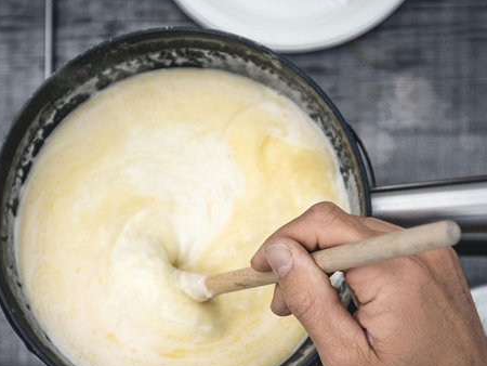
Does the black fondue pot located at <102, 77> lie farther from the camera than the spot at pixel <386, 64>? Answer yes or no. no
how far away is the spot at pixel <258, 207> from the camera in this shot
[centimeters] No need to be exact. 53 cm
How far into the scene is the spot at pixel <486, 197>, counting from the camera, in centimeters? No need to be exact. 47 cm
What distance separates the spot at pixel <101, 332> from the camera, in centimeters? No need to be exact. 53 cm
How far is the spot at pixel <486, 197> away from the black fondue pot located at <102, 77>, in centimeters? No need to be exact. 24 cm
